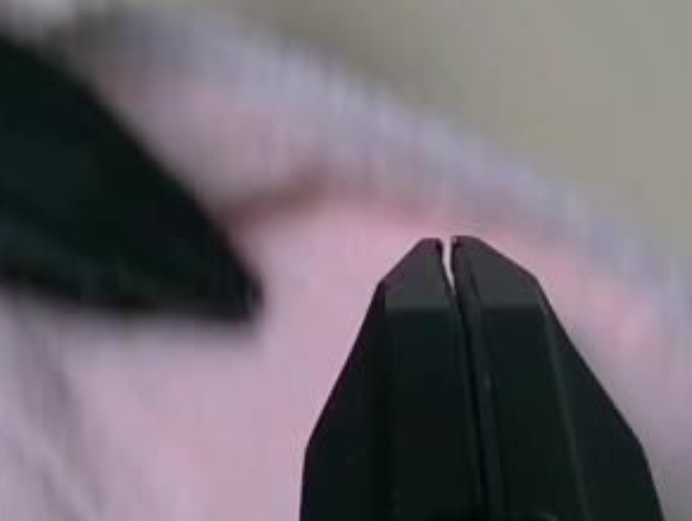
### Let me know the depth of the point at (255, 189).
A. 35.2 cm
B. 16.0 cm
B.

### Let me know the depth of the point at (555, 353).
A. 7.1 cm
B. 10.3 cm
B.

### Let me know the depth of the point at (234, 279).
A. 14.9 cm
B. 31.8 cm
A.

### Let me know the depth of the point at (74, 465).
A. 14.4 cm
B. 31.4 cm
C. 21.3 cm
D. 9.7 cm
A.

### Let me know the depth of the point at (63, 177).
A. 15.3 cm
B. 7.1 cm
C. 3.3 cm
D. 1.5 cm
A.

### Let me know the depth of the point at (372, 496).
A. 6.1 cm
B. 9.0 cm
B.

